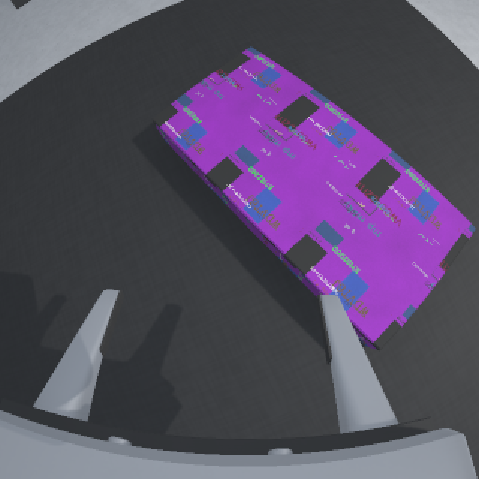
For alignment with the box at column 318, row 190, is a left correction of the hand required? Write 1 for yes and 0 for no.
0
left or right of the jaws: the point at column 44, row 324
Left
please estimate depth for the box at column 318, row 190
186 millimeters
Must the end effector translate rightward to align with the point at column 157, row 334? Write 1 for yes and 0 for no.
0
